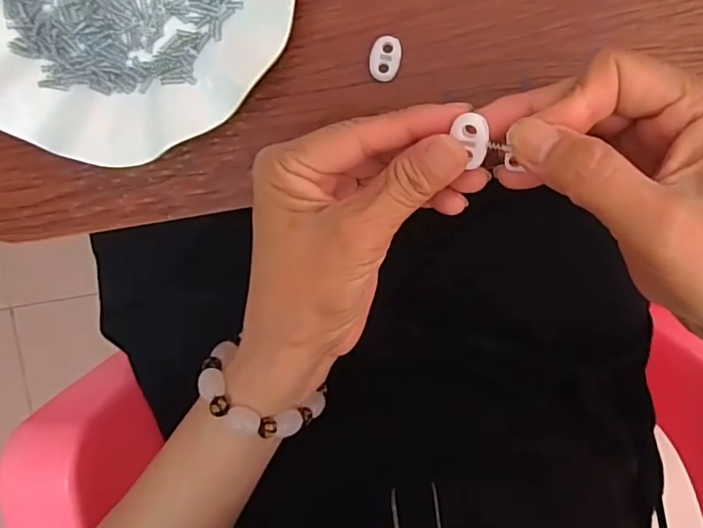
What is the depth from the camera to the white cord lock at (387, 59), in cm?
27.7
